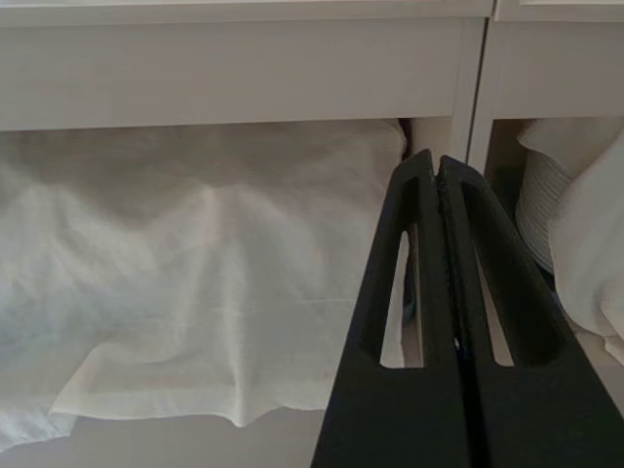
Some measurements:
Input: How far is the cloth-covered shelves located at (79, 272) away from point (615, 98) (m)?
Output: Roughly 0.591 metres.
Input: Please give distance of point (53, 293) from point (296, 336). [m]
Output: Roughly 0.286 metres.
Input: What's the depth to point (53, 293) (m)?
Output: Roughly 0.771 metres.
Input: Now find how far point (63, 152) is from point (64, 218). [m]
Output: Roughly 0.088 metres.
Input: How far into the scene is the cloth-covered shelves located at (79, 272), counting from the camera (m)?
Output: Roughly 0.750 metres.
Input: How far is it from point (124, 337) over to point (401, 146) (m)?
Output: Roughly 0.403 metres.
